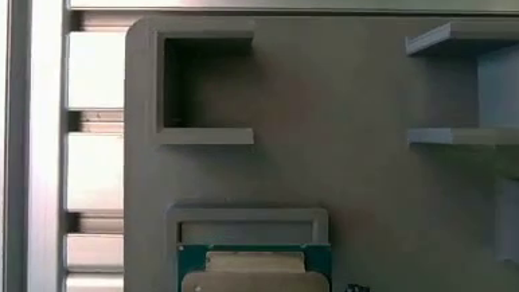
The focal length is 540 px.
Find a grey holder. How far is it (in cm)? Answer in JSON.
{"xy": [510, 54], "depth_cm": 17.9}
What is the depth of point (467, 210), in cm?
20.1
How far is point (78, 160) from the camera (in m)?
0.210
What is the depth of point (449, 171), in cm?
20.2
